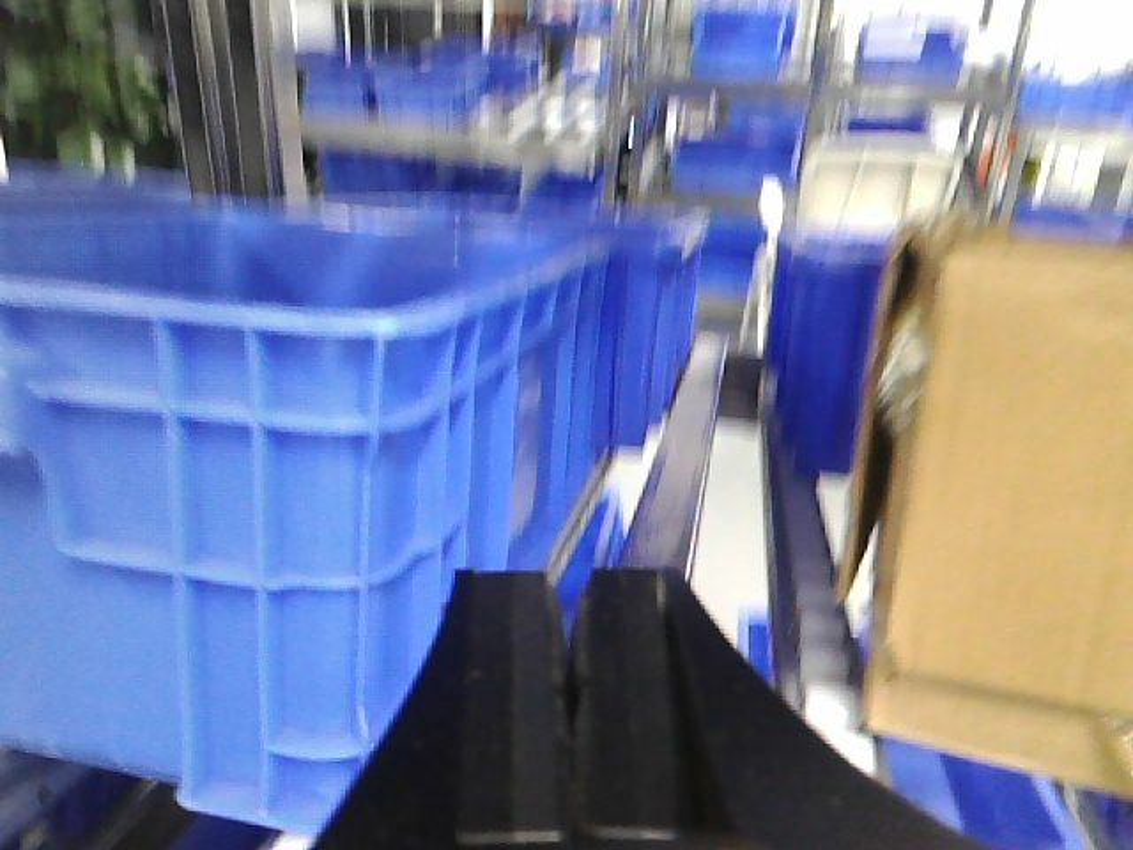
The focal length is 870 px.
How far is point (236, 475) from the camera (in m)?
0.235
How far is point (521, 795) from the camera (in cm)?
7.5
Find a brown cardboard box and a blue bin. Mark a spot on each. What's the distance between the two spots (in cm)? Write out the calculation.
Brown cardboard box: pixel (1008, 494), depth ≈ 29.6 cm
Blue bin: pixel (268, 459), depth ≈ 23.1 cm
Offset across the image ≈ 22.8 cm
Depth offset = 29.6 − 23.1 = 6.5 cm
Straight-line distance = √(offset across the image² + depth offset²) = √(22.8² + 6.5²) = 23.7 cm
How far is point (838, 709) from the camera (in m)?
0.362
